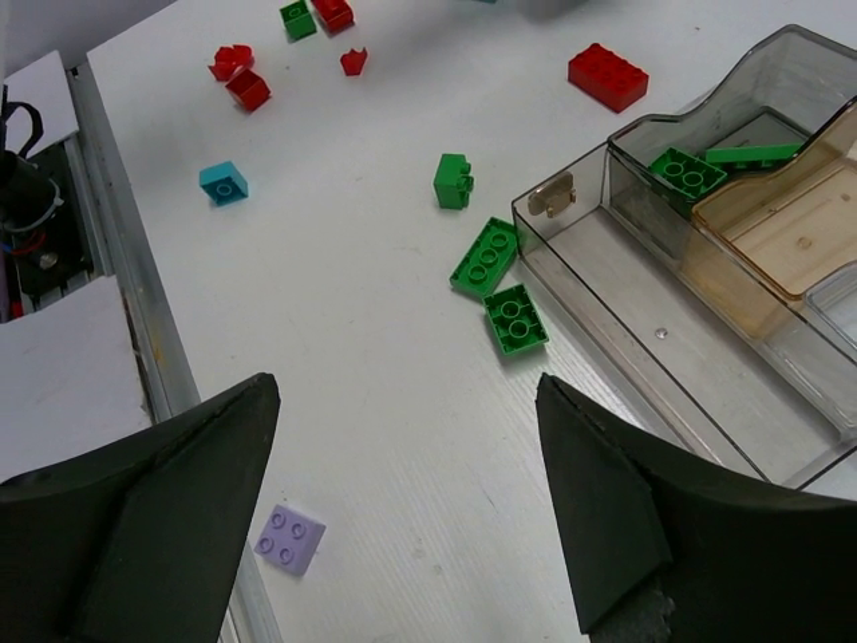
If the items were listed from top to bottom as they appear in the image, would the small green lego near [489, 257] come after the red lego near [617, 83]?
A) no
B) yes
B
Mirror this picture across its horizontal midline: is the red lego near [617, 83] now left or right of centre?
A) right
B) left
A
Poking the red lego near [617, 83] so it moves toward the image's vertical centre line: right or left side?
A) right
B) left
A
